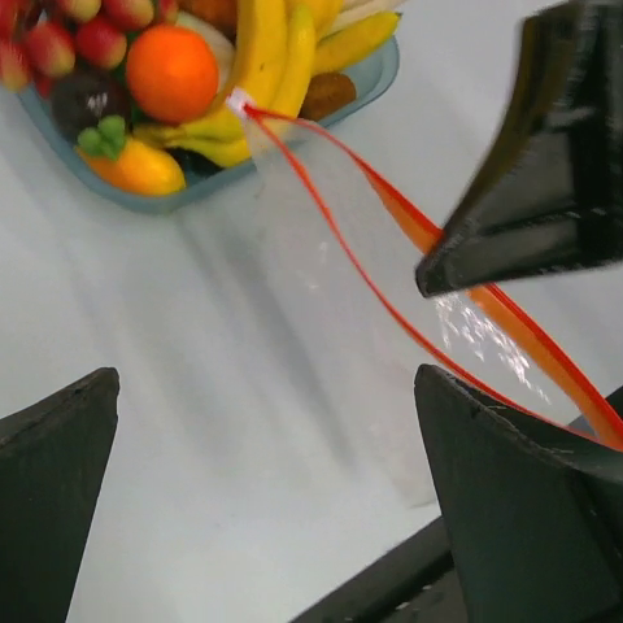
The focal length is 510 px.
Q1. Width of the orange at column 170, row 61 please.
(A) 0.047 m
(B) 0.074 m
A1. (B)

